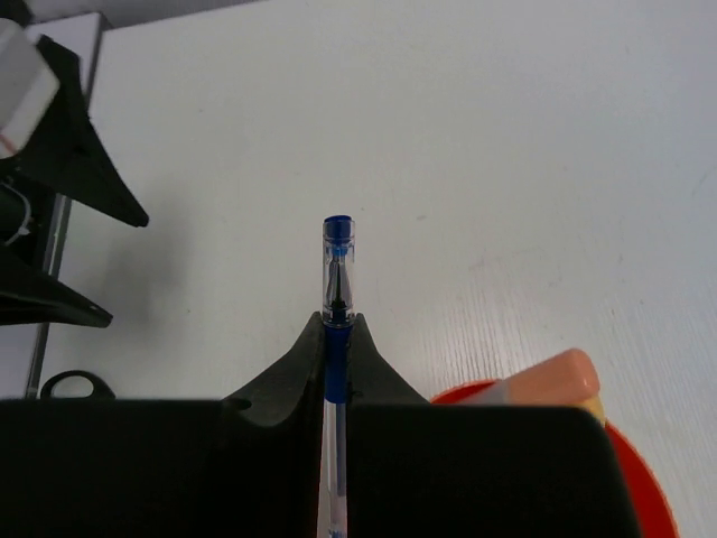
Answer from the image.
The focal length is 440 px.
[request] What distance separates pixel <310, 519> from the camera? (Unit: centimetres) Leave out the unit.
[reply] 8.8
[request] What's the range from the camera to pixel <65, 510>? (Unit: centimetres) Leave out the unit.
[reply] 2.9
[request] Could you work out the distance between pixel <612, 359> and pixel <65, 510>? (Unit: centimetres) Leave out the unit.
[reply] 36.1
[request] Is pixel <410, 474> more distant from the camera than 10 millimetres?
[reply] Yes
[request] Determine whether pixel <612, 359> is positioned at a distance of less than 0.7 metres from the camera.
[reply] Yes
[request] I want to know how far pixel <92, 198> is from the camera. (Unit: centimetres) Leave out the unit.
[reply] 28.2
